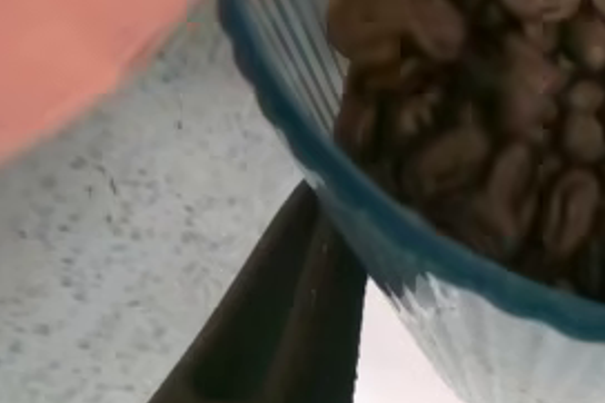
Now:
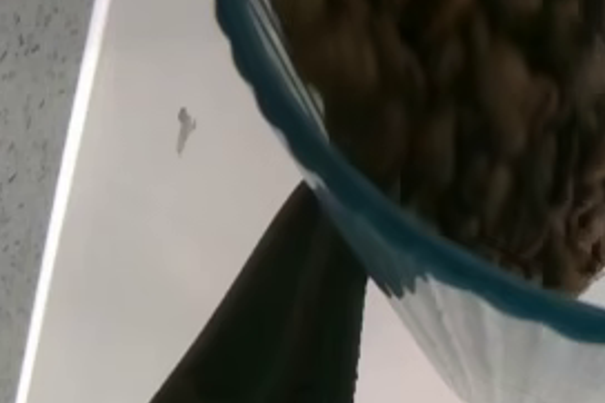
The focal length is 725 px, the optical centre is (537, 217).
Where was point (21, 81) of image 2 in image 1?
[254, 168]
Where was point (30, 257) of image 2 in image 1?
hidden
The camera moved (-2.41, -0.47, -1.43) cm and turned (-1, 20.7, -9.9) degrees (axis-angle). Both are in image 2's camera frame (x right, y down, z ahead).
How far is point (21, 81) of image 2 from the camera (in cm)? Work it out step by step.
Match in image 1: (254, 168)
Lens distortion: too large to triangulate
Depth by eye: about 23.8 cm
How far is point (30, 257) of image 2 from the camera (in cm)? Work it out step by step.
Match in image 1: hidden, so can't triangulate
Depth by eye: about 30.2 cm
